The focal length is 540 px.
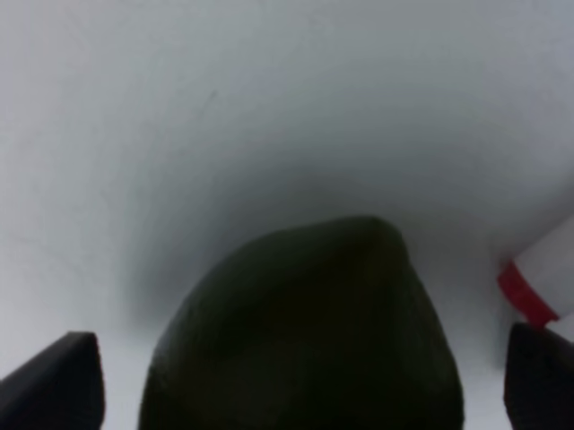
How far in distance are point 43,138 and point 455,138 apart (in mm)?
93

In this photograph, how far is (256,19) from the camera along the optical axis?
0.113m

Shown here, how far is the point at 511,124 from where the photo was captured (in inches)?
4.66

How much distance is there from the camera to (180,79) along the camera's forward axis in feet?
0.388

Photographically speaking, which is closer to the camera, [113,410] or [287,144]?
[287,144]

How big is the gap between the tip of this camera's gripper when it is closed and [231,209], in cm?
3.9

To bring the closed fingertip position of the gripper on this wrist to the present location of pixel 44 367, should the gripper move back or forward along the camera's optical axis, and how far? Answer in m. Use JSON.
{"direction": "back", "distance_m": 0.021}

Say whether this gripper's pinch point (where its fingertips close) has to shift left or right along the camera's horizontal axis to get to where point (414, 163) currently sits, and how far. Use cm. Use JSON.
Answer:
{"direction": "right", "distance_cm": 2.4}

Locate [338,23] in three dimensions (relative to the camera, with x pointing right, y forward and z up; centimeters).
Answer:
(1.1, 11.3, 4.1)

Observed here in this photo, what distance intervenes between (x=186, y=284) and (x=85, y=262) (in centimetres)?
2.6

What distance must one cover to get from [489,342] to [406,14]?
0.082 meters

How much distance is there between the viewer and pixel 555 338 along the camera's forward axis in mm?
107

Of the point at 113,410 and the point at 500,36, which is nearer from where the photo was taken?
the point at 500,36

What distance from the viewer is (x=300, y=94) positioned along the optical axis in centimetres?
11.9

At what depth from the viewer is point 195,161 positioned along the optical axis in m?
0.126

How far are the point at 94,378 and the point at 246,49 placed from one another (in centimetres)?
7.7

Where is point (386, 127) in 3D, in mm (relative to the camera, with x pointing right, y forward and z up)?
(22, 121, 21)

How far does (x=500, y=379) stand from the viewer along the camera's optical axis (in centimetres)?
14.1

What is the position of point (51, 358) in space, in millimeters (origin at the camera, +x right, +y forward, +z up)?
(-44, 102, -26)

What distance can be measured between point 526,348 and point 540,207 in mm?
34

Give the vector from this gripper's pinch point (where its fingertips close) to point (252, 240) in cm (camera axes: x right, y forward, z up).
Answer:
(-1.3, 1.1, 2.6)

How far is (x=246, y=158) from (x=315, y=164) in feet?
0.053

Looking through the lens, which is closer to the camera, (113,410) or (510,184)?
(510,184)

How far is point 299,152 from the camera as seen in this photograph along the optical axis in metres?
0.124

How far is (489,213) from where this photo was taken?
12.6 centimetres
